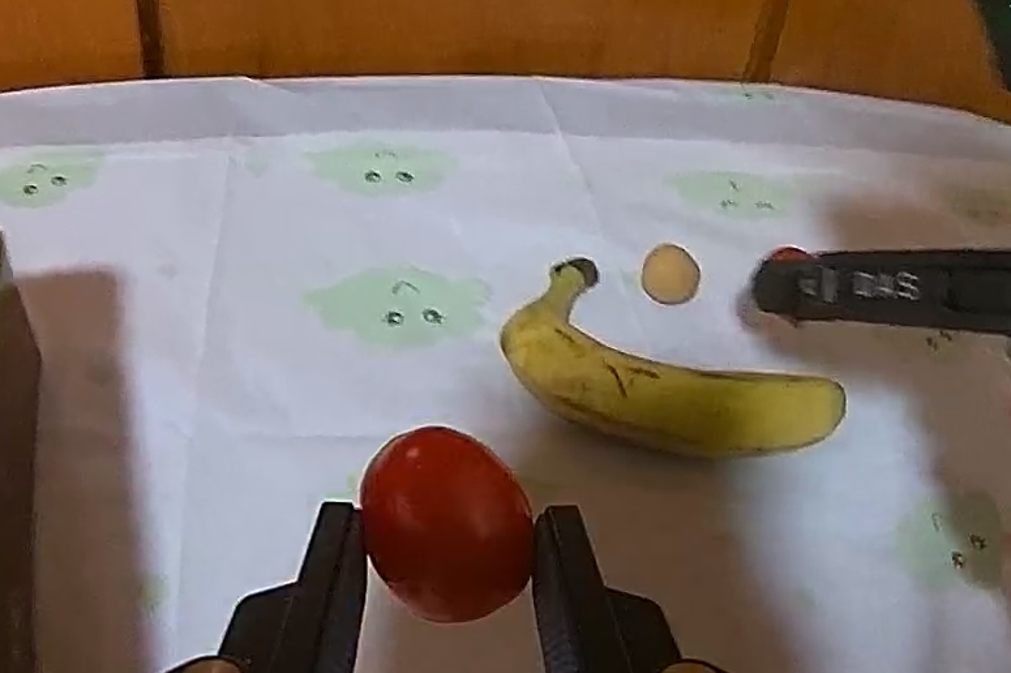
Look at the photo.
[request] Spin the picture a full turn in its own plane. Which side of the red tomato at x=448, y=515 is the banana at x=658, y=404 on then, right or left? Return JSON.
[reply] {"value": "right"}
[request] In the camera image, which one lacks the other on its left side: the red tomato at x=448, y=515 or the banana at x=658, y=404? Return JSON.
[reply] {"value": "the red tomato"}
